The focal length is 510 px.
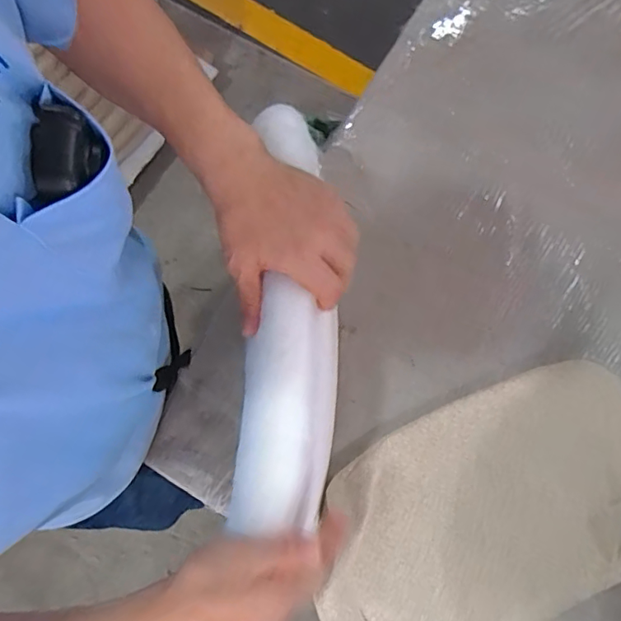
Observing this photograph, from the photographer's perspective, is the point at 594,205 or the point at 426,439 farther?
the point at 594,205

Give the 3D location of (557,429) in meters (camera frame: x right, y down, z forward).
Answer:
(0.304, 0.147, 0.635)

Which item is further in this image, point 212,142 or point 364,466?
point 364,466

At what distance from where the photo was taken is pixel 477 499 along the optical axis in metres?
0.614

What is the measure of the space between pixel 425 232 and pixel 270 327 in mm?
360

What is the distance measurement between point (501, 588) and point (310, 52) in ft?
5.122

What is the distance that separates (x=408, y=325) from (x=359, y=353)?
0.253ft

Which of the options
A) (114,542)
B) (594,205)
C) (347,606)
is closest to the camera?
(347,606)

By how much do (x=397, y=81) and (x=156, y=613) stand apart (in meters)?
0.707

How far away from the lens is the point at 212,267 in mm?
1440

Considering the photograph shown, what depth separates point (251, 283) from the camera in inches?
17.02

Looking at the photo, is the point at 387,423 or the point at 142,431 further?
the point at 387,423

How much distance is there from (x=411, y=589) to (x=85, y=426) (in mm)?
449

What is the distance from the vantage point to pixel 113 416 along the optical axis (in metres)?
0.375

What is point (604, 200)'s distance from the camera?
0.752 metres

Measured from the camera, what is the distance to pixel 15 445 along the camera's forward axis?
0.875ft

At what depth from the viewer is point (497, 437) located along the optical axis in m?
0.628

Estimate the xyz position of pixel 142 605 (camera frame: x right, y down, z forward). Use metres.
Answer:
(-0.124, 0.219, 0.362)

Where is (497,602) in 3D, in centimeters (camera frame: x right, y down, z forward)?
(21.7, 34.0, 58.7)

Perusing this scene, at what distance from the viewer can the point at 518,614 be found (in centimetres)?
59.0

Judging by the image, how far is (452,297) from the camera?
682 millimetres

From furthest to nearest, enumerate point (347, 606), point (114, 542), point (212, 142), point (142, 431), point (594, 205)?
1. point (114, 542)
2. point (594, 205)
3. point (347, 606)
4. point (142, 431)
5. point (212, 142)

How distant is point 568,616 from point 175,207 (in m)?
1.263
